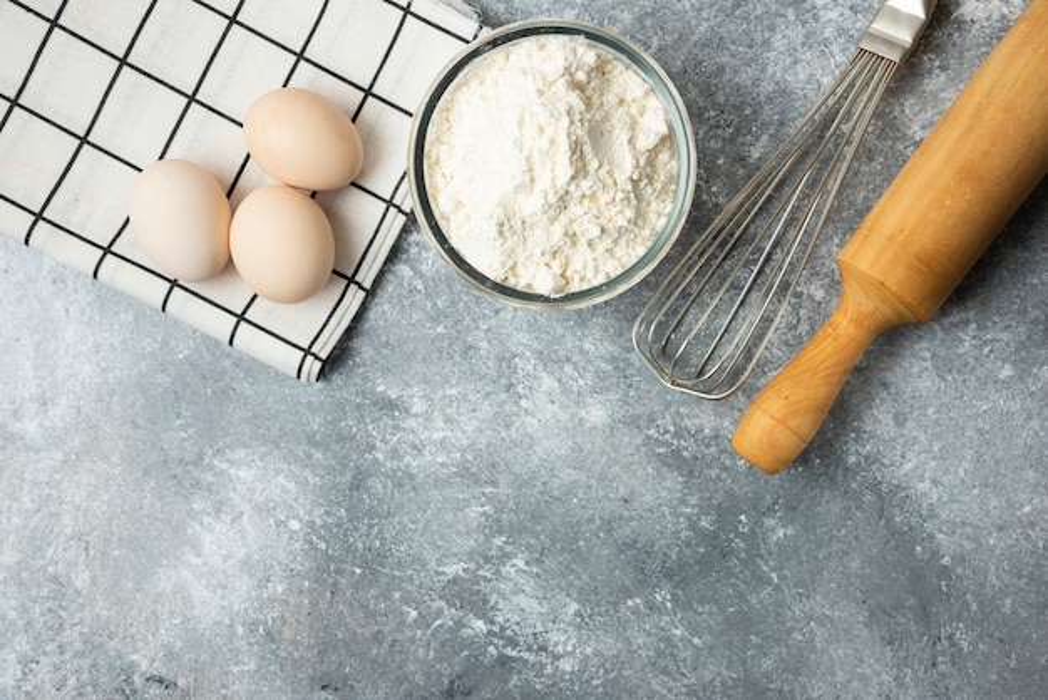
Operator: So how far is the whisk wire loop seen at [757, 245] from the glass bowl seen at [677, 141]?
Robot: approx. 8.2 cm
Operator: I'd like the distance from the camera to the glass bowl seen at [677, 141].
Robot: approx. 63.5 cm
Operator: I want to know how far the bowl of flour seen at [553, 164] is from the camera.
Robot: approx. 60.0 cm
Operator: Please report the distance between the lens and the egg seen at [181, 220].
Robot: approx. 64.1 cm
Operator: what is distance of the rolling pin wooden handle seen at [814, 379] to the camera
Robot: approx. 64.0 cm
